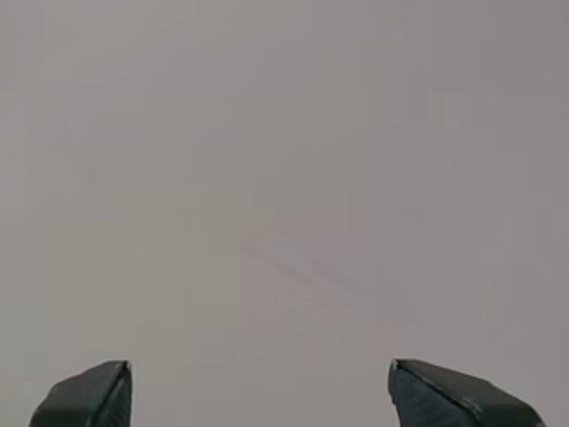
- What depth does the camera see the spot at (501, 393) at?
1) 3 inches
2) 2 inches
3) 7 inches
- 1)
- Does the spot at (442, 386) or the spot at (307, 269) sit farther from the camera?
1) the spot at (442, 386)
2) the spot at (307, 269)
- 2)
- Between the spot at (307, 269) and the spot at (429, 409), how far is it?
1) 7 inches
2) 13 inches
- 1)
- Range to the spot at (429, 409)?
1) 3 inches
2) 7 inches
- 1)
